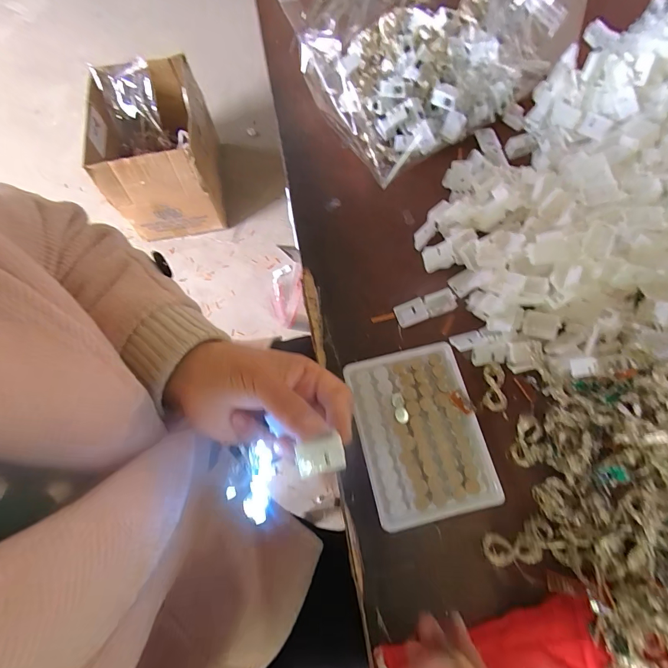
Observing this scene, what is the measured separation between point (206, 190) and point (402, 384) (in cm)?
95.3

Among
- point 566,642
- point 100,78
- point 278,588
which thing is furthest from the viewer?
point 100,78

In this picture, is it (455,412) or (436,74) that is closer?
(455,412)

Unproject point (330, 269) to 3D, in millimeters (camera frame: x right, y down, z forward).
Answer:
(-3, -66, 385)

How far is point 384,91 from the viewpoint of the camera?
1.308 feet

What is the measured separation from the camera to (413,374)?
318mm

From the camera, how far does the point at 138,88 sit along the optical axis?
3.419ft

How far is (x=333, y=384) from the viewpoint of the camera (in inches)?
10.32

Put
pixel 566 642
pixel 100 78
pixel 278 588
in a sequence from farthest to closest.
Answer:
pixel 100 78 → pixel 278 588 → pixel 566 642

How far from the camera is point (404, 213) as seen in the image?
393 millimetres

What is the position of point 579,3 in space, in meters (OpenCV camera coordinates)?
(0.367, -0.495, 0.569)

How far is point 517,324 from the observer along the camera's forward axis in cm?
33.2

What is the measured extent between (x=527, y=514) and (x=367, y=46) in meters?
0.503

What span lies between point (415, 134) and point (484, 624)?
0.440 meters

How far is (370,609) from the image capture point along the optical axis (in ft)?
0.923

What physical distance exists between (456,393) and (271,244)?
1033mm

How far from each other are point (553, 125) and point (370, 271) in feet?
0.811

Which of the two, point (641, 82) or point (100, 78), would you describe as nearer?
point (641, 82)

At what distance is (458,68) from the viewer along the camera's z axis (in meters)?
0.390

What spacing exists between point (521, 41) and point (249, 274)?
95.3 cm

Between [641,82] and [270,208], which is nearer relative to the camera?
[641,82]

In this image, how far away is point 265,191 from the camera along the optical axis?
1301 millimetres

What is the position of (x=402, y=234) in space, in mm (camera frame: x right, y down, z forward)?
(71, -103, 392)
